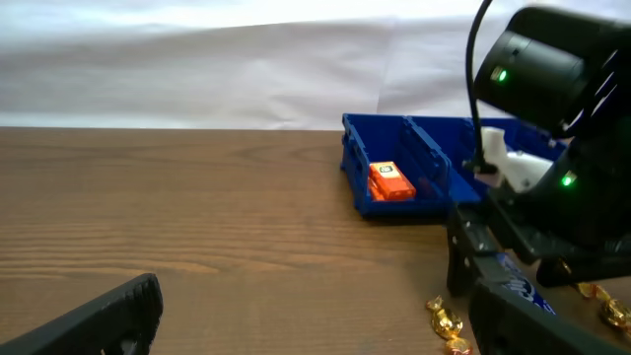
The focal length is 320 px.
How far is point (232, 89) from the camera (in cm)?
57.2
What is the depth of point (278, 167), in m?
0.502
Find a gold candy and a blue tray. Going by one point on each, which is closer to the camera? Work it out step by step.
Gold candy: pixel (446, 320), depth ≈ 27.4 cm
Blue tray: pixel (428, 143), depth ≈ 40.5 cm
Comparison: 27.4 < 40.5
Closer to the camera: gold candy
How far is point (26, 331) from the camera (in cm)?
25.5
